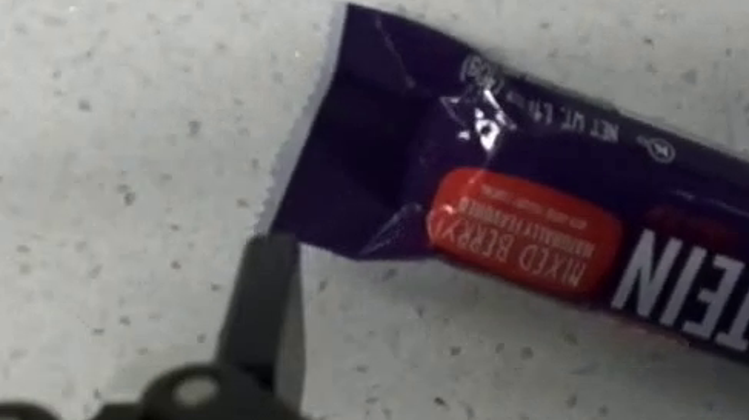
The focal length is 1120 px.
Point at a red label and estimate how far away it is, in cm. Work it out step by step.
Pixel: (522, 230)
Endpoints: (433, 200), (611, 263)
Size in the image = √((611 − 433)² + (263 − 200)²) = 189 px
Actual size ≈ 3.6 cm
Depth = focal length × actual size ÷ size in the image = 1120 × 3.6 ÷ 189 = 21.3 cm
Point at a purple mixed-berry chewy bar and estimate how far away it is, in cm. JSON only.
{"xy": [460, 163], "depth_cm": 21.1}
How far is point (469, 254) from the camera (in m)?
0.214
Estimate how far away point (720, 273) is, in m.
0.215
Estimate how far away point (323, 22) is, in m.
0.218
